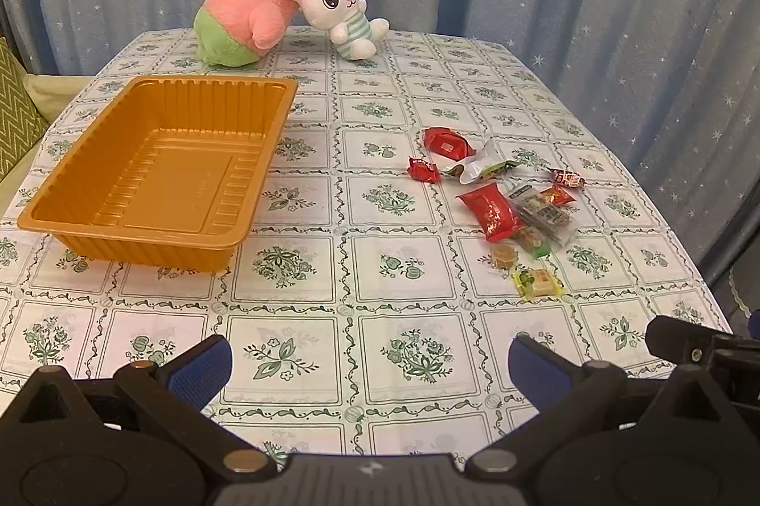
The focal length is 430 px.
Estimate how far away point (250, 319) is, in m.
0.313
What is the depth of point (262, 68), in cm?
61.4
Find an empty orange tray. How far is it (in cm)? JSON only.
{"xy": [166, 172], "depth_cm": 42.0}
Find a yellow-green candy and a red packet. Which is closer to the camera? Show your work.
Yellow-green candy: at (538, 282), depth ≈ 35.7 cm
Red packet: at (489, 212), depth ≈ 39.7 cm
Compare the depths: 35.7 < 39.7
Closer: yellow-green candy
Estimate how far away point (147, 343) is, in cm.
28.3
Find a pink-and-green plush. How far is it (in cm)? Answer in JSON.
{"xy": [246, 21], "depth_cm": 53.7}
